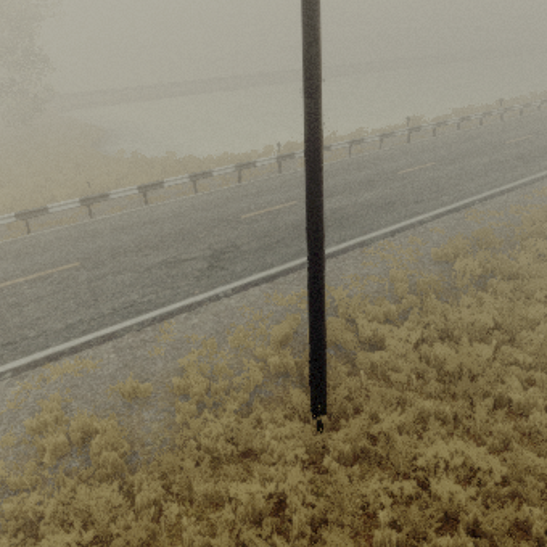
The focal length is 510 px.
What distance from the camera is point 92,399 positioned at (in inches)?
393

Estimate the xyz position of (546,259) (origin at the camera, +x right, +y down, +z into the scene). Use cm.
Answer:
(740, -45, 1383)

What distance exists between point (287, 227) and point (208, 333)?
5.51 meters

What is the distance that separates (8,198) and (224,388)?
13856 mm

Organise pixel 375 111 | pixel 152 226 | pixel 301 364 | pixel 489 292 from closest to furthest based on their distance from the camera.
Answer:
pixel 301 364, pixel 489 292, pixel 152 226, pixel 375 111

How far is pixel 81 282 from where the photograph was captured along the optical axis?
13519mm

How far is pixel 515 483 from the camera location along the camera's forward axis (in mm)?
7779

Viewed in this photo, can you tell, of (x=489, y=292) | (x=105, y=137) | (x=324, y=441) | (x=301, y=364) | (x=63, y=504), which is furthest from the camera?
(x=105, y=137)

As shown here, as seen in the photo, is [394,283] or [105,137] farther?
[105,137]

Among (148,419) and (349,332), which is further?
(349,332)

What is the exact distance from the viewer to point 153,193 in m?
20.6

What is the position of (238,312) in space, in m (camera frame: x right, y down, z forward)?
(-0.78, 0.82, 12.29)

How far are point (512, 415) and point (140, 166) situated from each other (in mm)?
19438

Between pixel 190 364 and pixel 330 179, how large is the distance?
11.9m

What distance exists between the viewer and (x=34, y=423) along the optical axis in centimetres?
926

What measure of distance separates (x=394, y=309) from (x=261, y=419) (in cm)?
389

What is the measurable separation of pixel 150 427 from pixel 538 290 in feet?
28.8

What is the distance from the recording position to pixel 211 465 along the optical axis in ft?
28.6

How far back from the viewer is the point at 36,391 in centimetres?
1027

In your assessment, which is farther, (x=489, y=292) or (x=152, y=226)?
(x=152, y=226)

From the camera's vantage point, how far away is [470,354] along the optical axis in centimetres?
1002
